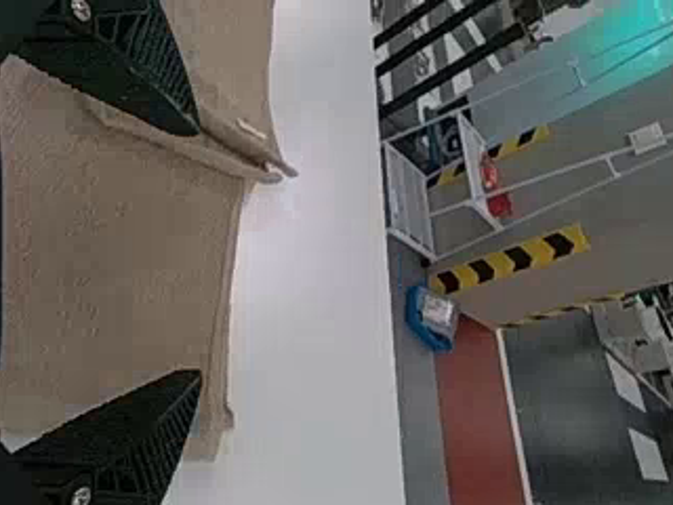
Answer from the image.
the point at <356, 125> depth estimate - 573 mm
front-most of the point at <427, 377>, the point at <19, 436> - the point at <19, 436>
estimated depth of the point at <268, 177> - 389 mm
